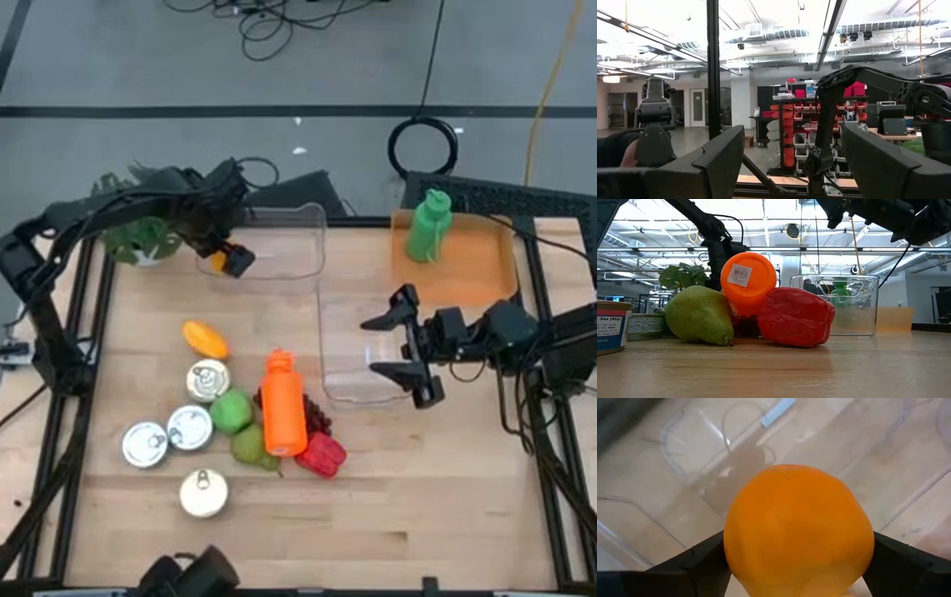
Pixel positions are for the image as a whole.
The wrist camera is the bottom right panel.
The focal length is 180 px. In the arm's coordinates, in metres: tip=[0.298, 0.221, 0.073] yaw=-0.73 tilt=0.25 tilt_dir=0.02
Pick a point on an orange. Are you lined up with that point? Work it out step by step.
Orange: pixel (798, 530)
Spot straight below the gripper: (791, 530)
Offset right in the image ≈ -0.009 m, ignoring height (the point only appears right of the landing spot because of the viewpoint)
Offset up in the image ≈ 0.015 m
Image right, in the arm's axes = (cos(yaw), sin(yaw)) = (cos(-0.73), sin(-0.73)) = (0.745, -0.667)
Image up, in the arm's axes = (-sin(yaw), cos(yaw)) = (0.667, 0.745)
Move = offset right · image right + offset up · image up = -0.009 · (0.745, -0.667) + 0.015 · (0.667, 0.745) = (0.003, 0.017) m
Goal = tip + move = (0.298, 0.221) + (0.003, 0.017) = (0.301, 0.238) m
Distance to move = √(0.003² + 0.017²) = 0.017 m
Lined up (within 0.02 m)? 0.017 < 0.02, so yes
